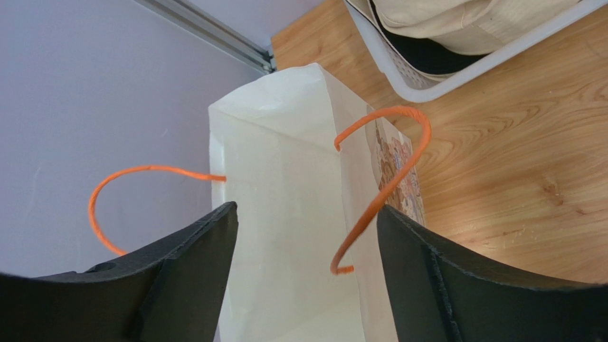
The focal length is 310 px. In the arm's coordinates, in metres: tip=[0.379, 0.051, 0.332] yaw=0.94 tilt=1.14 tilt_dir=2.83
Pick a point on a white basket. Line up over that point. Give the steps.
White basket: at (419, 89)
Going straight down, the gripper lands at: (354, 216)
Error right in the image ≈ 0.000 m
Error up in the image ≈ 0.152 m
Image right, in the arm's axes = (cos(yaw), sin(yaw)) = (cos(0.94), sin(0.94)) = (0.590, 0.808)
Image up, in the arm's axes = (-sin(yaw), cos(yaw)) = (-0.808, 0.590)
Move = error right × image right + error up × image up = 0.000 × (0.590, 0.808) + 0.152 × (-0.808, 0.590) = (-0.123, 0.090) m
New position = tip + move = (0.379, 0.051) + (-0.123, 0.090) = (0.256, 0.141) m
Distance to move = √((-0.123)² + 0.090²) = 0.152 m
Lined up already (within 0.02 m)? 0.152 ≥ 0.02, so no
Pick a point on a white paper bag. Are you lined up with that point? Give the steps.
White paper bag: at (300, 186)
Going straight down, the gripper lands at: (354, 216)
Error right in the image ≈ -0.127 m
Error up in the image ≈ 0.038 m
Image right, in the arm's axes = (cos(yaw), sin(yaw)) = (cos(0.94), sin(0.94)) = (0.590, 0.808)
Image up, in the arm's axes = (-sin(yaw), cos(yaw)) = (-0.808, 0.590)
Move = error right × image right + error up × image up = -0.127 × (0.590, 0.808) + 0.038 × (-0.808, 0.590) = (-0.106, -0.080) m
New position = tip + move = (0.379, 0.051) + (-0.106, -0.080) = (0.273, -0.029) m
Distance to move = √((-0.106)² + (-0.080)²) = 0.133 m
Lined up (within 0.02 m)? 0.133 ≥ 0.02, so no
